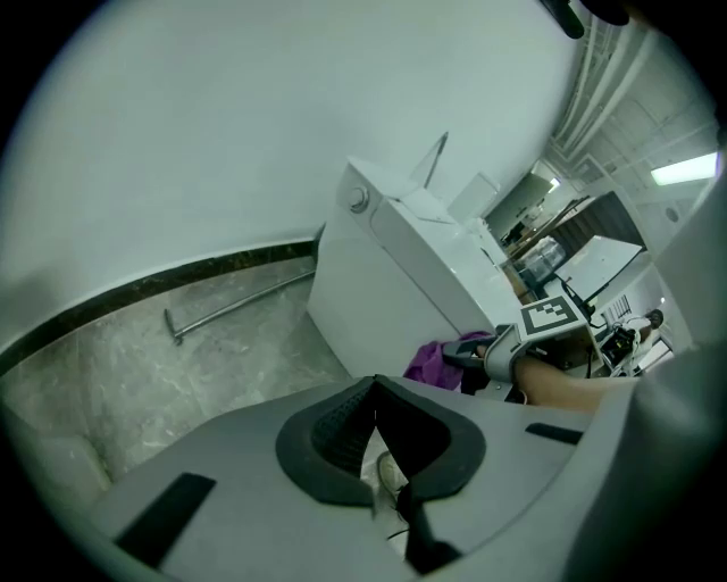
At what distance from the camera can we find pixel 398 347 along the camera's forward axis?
13.54 inches

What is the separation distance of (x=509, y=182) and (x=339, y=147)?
3326mm

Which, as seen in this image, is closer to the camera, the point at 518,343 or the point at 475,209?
the point at 518,343

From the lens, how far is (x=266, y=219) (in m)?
0.51

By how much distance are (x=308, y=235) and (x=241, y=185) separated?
36.0cm

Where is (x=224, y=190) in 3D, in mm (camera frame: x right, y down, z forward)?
(-377, -267, 337)

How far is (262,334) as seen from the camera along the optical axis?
0.50 meters

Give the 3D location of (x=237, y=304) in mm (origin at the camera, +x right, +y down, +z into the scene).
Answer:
(-433, 44, 497)

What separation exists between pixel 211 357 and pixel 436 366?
0.57 metres

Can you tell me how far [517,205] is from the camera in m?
3.12

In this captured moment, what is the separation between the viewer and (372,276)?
1.092 feet

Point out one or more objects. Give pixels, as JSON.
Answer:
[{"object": "shoe", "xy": [391, 471]}]

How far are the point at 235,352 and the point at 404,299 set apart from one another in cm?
50.5

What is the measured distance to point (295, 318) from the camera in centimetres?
59.0

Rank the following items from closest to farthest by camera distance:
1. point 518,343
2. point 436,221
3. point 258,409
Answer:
point 258,409 → point 518,343 → point 436,221

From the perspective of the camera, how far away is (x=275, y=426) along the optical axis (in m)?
0.05

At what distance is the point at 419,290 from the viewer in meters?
0.27

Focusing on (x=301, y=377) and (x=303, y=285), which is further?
(x=303, y=285)
